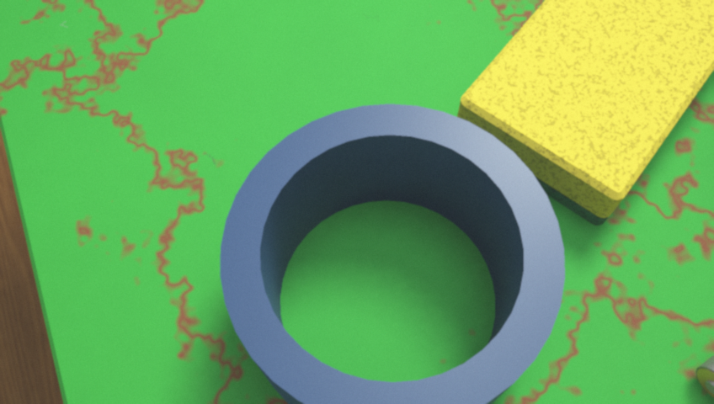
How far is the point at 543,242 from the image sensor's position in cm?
19.2

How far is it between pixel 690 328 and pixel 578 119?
0.268 feet

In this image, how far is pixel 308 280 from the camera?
23.9 cm

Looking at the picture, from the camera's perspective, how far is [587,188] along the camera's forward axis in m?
0.23

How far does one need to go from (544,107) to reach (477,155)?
1.96 inches

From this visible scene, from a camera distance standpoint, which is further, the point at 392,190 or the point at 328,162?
the point at 392,190

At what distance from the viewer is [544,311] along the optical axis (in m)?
0.18

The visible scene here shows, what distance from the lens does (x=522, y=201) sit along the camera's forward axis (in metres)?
0.20

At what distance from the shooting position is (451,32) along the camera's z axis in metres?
0.29

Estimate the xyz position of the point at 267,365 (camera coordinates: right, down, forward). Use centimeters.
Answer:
(-2.4, 4.4, 17.9)

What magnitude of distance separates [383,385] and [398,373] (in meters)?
0.05

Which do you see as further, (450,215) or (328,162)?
(450,215)

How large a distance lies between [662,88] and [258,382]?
0.18m

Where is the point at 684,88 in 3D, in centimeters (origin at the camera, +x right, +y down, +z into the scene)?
(11.9, -4.1, 24.2)

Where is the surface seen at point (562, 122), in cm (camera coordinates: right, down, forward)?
(7.3, -2.8, 23.7)

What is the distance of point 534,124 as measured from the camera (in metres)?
0.24

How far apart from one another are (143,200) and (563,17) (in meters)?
0.18

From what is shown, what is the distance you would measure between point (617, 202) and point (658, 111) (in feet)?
0.13

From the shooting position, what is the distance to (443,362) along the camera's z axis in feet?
0.74

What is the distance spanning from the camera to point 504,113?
0.783 ft
